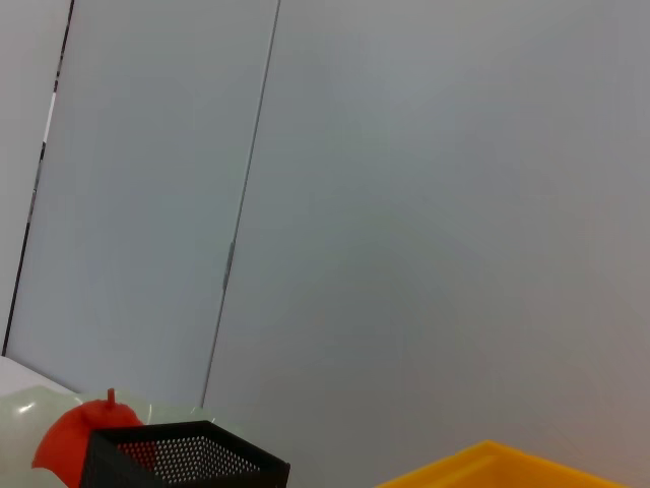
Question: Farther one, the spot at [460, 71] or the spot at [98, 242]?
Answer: spot at [98, 242]

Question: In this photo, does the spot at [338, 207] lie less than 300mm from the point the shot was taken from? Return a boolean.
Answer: False

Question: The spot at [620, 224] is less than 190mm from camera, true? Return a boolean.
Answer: False

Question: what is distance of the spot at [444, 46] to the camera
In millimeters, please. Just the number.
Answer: 507

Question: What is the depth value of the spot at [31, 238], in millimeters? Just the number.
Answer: 852

